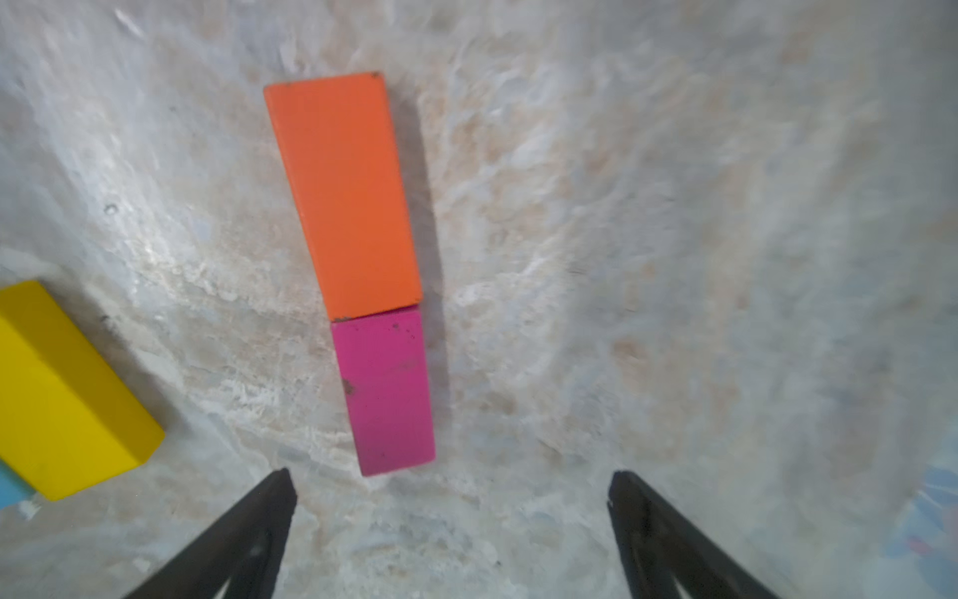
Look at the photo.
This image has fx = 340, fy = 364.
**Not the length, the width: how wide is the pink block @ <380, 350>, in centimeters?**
roughly 2.9 centimeters

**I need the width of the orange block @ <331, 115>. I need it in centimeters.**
roughly 3.0 centimeters

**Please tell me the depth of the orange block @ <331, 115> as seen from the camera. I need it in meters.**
roughly 0.089 meters

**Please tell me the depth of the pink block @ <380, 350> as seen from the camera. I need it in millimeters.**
roughly 114 millimeters

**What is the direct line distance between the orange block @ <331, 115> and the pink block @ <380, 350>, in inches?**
roughly 2.6 inches

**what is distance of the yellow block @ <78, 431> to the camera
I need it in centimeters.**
roughly 10.0 centimeters

